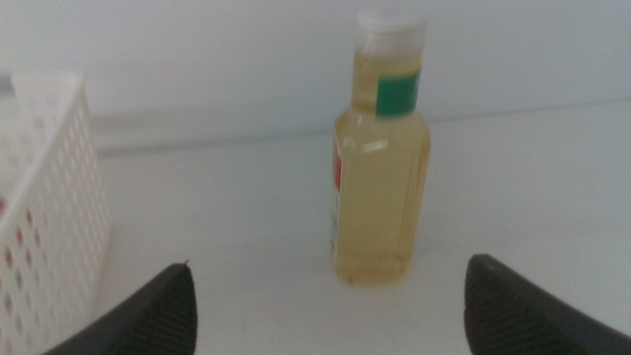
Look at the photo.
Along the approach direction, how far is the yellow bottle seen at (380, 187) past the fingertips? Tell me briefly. 17.6 cm along the approach axis.
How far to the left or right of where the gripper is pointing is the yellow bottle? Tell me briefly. 4.0 cm right, roughly.
